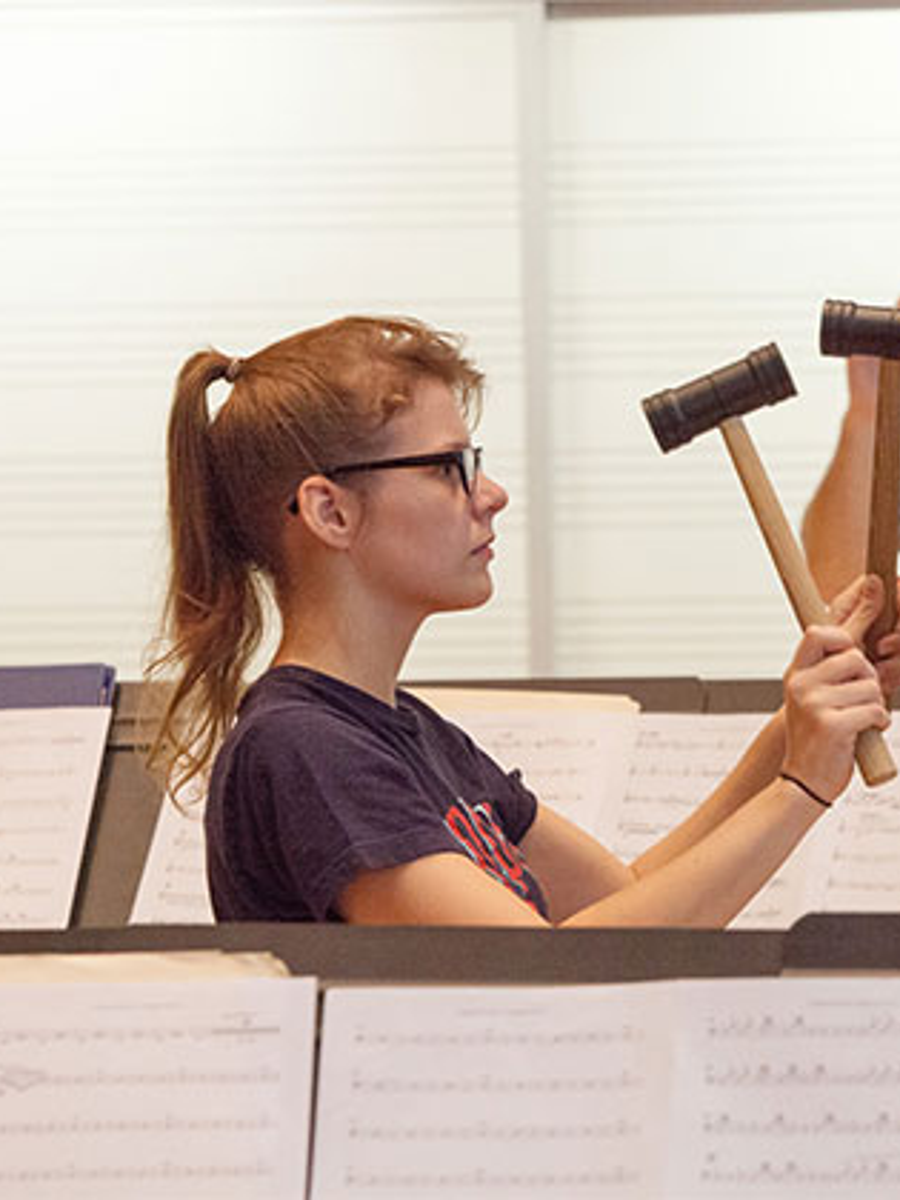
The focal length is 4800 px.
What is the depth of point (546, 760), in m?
4.552
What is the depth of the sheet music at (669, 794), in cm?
449.7
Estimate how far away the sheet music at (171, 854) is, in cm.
447.7
